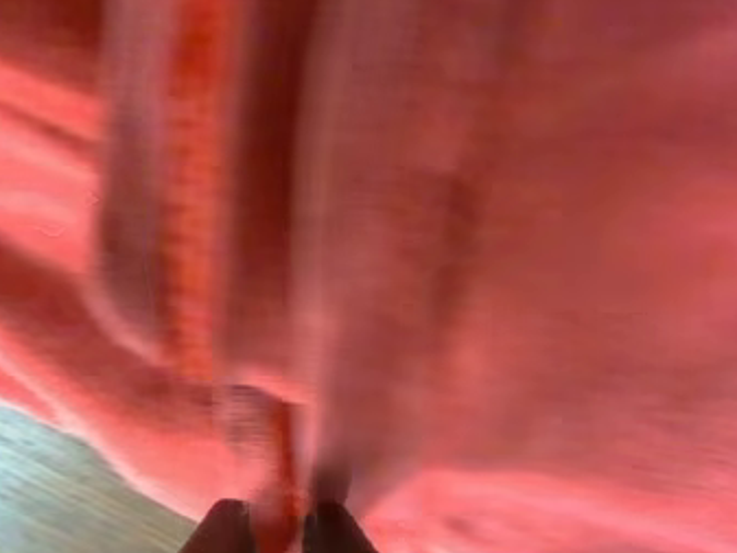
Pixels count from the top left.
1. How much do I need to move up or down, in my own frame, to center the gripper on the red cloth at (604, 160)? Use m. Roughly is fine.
Up: 0.05 metres
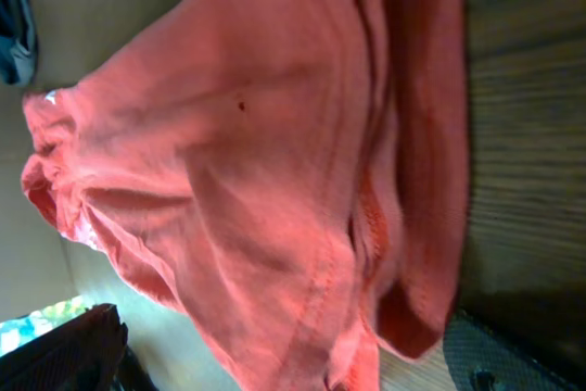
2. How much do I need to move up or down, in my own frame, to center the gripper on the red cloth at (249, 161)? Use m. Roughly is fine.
Up: 0.03 metres
